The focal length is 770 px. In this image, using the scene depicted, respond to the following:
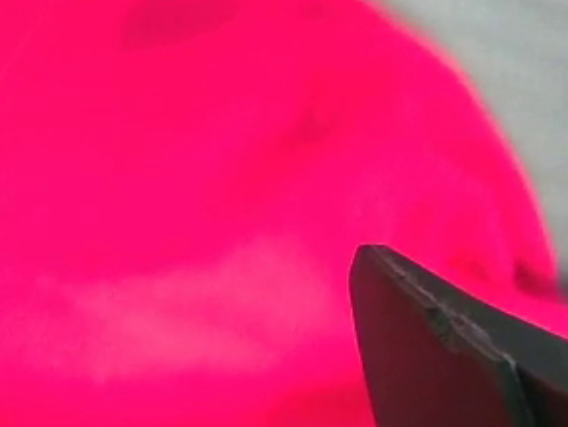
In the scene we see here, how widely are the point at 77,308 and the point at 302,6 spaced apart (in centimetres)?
11.3

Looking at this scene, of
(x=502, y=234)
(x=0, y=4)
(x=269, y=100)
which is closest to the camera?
(x=0, y=4)

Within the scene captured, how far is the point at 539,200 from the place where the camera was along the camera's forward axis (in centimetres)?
25.0

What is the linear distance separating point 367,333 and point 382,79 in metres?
0.098

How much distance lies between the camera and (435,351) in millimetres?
110

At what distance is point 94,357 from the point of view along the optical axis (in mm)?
241

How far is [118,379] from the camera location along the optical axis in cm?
24.5

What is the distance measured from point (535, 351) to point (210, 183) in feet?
0.456

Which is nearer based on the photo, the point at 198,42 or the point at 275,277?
the point at 198,42

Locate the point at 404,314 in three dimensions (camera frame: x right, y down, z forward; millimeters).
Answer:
(18, 15, 122)

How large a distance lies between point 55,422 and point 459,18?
0.574 feet

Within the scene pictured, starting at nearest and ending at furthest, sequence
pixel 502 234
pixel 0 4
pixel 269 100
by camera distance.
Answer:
pixel 0 4 → pixel 269 100 → pixel 502 234

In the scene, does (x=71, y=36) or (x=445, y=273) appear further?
(x=445, y=273)

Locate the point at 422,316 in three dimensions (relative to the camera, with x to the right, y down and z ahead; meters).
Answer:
(0.019, 0.014, 0.114)

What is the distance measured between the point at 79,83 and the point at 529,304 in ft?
0.498

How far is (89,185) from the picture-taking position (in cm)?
21.9

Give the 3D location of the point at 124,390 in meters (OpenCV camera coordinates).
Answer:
(-0.052, 0.057, 0.247)

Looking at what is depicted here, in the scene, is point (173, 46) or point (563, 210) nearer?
point (173, 46)

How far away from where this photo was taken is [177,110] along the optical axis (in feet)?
0.704

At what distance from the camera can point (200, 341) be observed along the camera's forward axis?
0.799 feet

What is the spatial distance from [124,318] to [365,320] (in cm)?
11.4

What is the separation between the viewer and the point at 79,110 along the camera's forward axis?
21.0 centimetres

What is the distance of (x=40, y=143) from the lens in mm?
212
